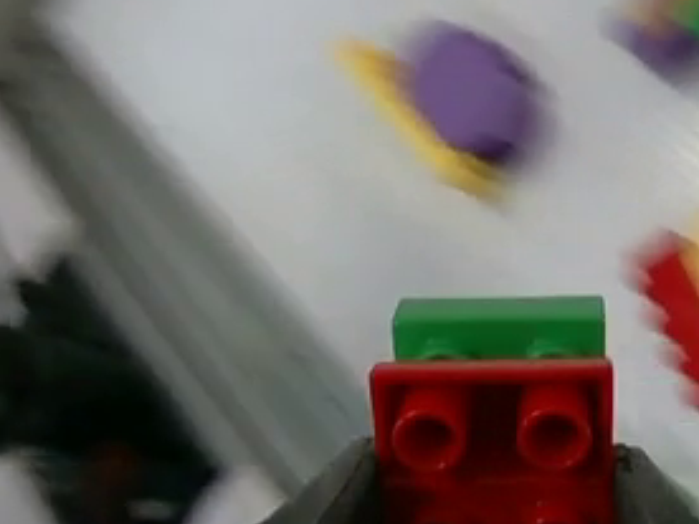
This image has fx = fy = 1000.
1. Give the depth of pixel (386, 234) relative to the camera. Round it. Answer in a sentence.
Pixel (386, 234) is at a depth of 46 centimeters.
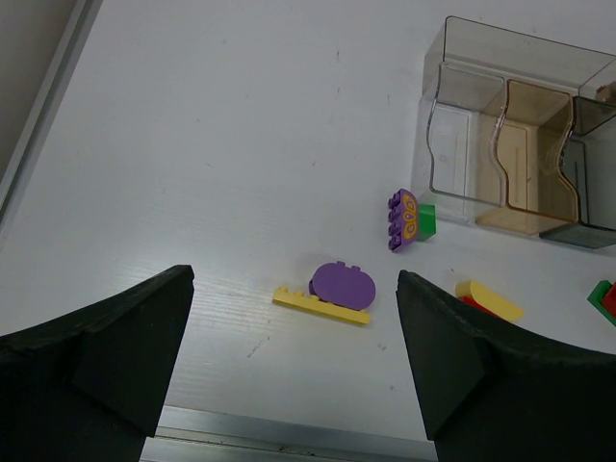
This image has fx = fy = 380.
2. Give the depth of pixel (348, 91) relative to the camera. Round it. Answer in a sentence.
Pixel (348, 91) is at a depth of 46 centimeters.
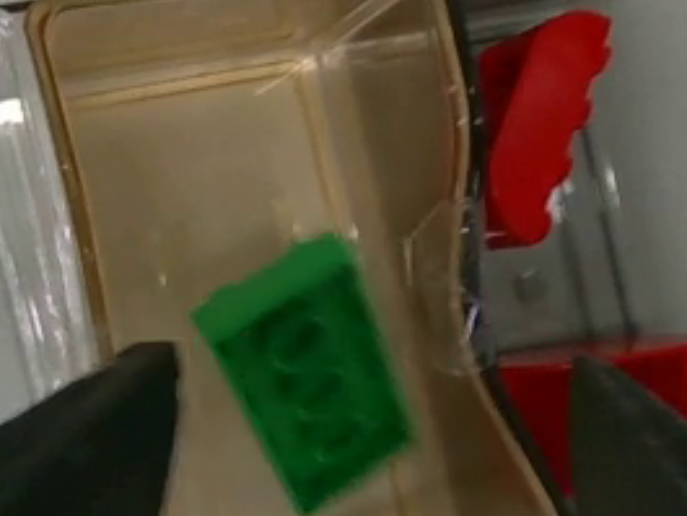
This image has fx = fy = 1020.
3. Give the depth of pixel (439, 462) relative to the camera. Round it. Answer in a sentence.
Pixel (439, 462) is at a depth of 26 centimeters.
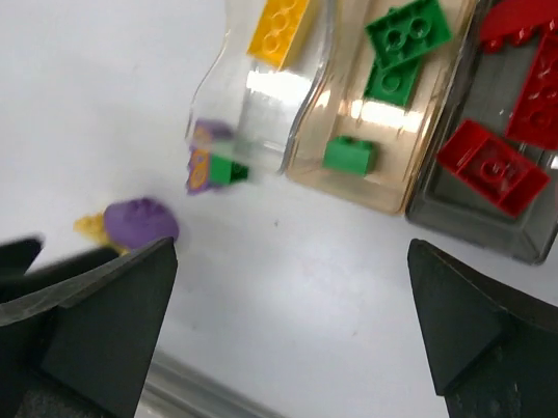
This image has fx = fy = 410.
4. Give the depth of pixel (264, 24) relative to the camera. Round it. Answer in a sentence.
Pixel (264, 24) is at a depth of 29 centimeters.
